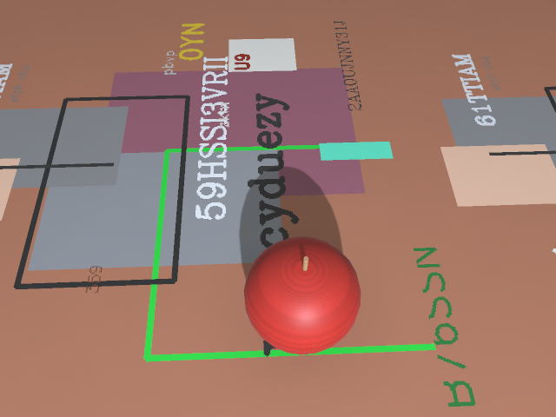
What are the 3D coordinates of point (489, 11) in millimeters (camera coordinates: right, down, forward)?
(195, -181, 489)

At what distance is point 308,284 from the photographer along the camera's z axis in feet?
0.860

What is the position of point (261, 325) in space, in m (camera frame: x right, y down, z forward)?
(-0.008, 0.060, 0.270)

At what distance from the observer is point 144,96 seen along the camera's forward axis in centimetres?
41.9

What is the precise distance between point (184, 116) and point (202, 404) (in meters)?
0.216

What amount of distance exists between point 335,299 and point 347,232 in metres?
0.092

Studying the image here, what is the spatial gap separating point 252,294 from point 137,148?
17.0 cm

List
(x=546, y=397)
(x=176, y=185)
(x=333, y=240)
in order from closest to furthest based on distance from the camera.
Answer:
(x=546, y=397) → (x=333, y=240) → (x=176, y=185)

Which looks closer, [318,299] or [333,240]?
[318,299]

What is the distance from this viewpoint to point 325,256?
27.3cm

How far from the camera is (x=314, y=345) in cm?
26.8

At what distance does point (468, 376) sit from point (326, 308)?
0.325 ft

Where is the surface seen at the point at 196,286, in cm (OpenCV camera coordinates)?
(-5.0, 4.8, 32.5)

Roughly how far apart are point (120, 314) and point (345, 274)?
137mm

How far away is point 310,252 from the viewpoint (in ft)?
0.896

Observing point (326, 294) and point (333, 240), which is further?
point (333, 240)

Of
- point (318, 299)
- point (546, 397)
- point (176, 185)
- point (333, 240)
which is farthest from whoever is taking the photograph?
point (176, 185)

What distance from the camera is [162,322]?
31.1 centimetres

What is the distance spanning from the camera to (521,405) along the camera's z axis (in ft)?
0.939

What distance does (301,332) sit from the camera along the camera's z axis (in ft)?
0.860

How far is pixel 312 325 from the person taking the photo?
0.261 meters
